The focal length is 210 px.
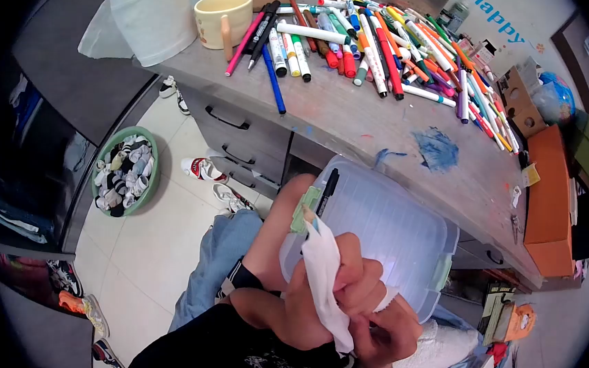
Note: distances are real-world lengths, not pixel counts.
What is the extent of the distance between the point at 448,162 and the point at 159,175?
1.199 meters

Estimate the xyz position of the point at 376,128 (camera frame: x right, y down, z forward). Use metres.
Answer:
(0.107, -0.074, 0.259)

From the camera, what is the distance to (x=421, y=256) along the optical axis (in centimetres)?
31.2

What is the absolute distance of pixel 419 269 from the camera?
30.4 centimetres

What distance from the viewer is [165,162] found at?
0.991m

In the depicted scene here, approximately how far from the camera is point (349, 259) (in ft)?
0.418

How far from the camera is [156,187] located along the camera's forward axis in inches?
38.59

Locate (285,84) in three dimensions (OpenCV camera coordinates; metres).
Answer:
(-0.013, -0.132, 0.261)

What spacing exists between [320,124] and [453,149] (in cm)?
23.0

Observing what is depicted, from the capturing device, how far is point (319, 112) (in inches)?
9.97

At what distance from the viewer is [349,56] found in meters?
0.279

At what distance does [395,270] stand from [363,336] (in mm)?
174

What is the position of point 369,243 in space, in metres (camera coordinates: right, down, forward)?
(0.114, 0.091, 0.304)

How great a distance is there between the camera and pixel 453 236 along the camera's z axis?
325 mm

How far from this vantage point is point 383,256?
300 millimetres
